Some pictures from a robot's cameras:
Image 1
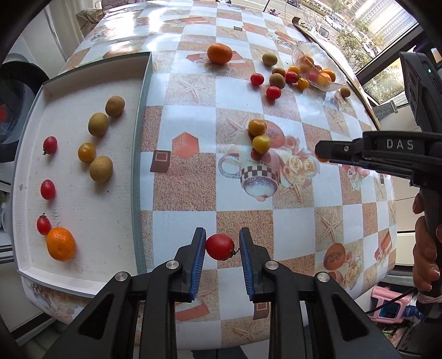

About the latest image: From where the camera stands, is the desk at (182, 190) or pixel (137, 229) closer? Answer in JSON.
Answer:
{"result": "pixel (137, 229)"}
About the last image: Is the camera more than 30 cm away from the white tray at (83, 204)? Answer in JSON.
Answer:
{"result": false}
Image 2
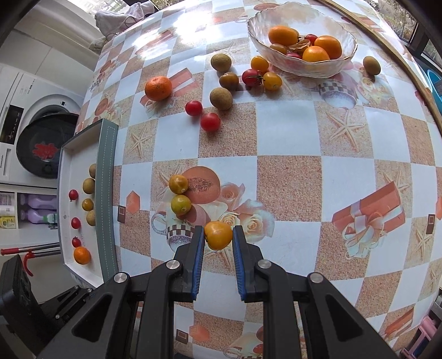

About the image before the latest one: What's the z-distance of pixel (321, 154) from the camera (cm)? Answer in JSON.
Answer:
{"result_cm": 14.7}
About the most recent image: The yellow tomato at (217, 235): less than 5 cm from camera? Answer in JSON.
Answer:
{"result": false}
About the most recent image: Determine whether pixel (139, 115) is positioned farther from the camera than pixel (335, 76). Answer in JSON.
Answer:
{"result": true}
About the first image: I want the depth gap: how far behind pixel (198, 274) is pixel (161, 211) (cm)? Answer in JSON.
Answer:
{"result_cm": 8.1}
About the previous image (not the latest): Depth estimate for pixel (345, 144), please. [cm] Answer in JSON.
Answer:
{"result_cm": 11.8}
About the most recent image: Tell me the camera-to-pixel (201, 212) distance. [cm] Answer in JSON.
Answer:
{"result_cm": 18.5}
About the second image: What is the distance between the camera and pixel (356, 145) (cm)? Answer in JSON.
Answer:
{"result_cm": 13.8}
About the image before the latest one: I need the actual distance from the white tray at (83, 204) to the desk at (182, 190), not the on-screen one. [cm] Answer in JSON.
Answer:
{"result_cm": 11.8}
